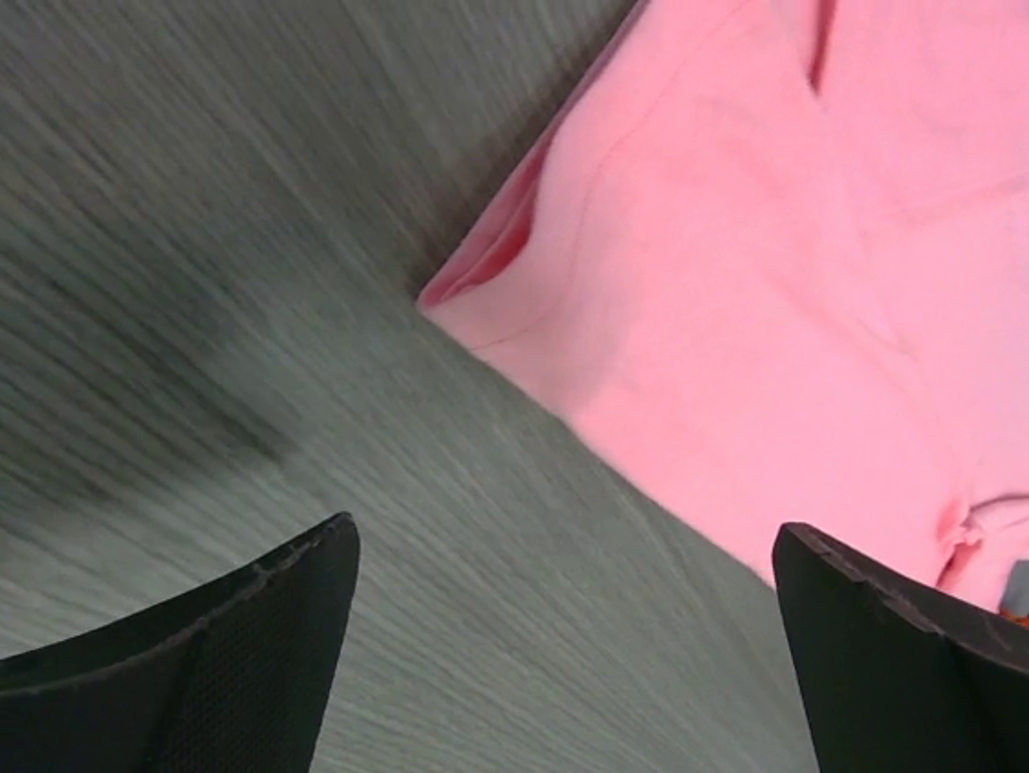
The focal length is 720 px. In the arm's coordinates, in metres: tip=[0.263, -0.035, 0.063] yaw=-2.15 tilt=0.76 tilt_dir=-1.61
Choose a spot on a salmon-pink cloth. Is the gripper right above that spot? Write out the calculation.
Salmon-pink cloth: pixel (828, 261)
Where the gripper would land: (442, 436)
Error right in the image ≈ 0.157 m
Error up in the image ≈ 0.021 m
Image right, in the arm's axes = (cos(yaw), sin(yaw)) = (cos(-2.15), sin(-2.15)) = (-0.547, -0.837)
Image up, in the arm's axes = (-sin(yaw), cos(yaw)) = (0.837, -0.547)
Move = error right * image right + error up * image up = 0.157 * (-0.547, -0.837) + 0.021 * (0.837, -0.547) = (-0.068, -0.143) m
New position = tip + move = (0.263, -0.035) + (-0.068, -0.143) = (0.195, -0.178) m
Length of the move = sqrt((-0.068)^2 + (-0.143)^2) = 0.158 m
Lined up (within 0.02 m)? 0.158 >= 0.02, so no
